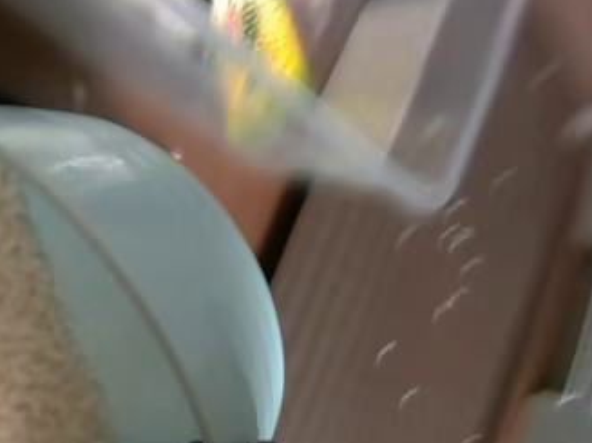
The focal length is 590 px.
How far does pixel (473,340) lie from the point of view of this shot? [millimeters] -> It's 463 mm away.
I want to know how far pixel (518,197) is from the camera. [millimeters] -> Roughly 485 mm.
Now determine: pixel (536,319) or pixel (473,235), which is farther from the camera? -> Pixel (536,319) is the more distant one.
Pixel (95,18) is how far from the camera? [millimeters] -> Roughly 228 mm.
